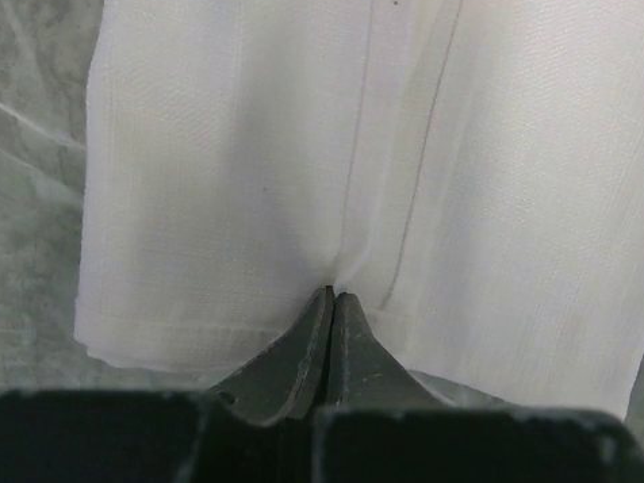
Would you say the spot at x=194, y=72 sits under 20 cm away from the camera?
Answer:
yes
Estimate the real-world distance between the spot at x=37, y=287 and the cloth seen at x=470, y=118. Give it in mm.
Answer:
~126 mm
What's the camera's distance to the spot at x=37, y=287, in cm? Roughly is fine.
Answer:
~15 cm
